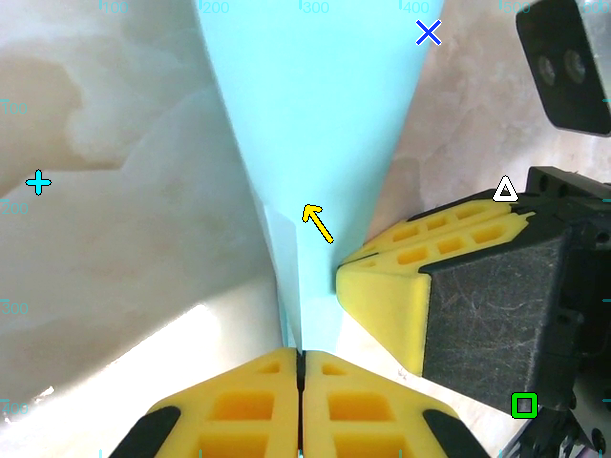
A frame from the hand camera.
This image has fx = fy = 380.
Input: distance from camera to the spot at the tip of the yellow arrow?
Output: 12.6 cm
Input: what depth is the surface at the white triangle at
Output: 20.6 cm
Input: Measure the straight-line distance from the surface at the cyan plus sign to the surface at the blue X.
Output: 13.8 cm
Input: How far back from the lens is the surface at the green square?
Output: 11.1 cm
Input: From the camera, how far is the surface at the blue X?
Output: 14.2 cm
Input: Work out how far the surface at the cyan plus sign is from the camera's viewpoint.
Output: 8.2 cm
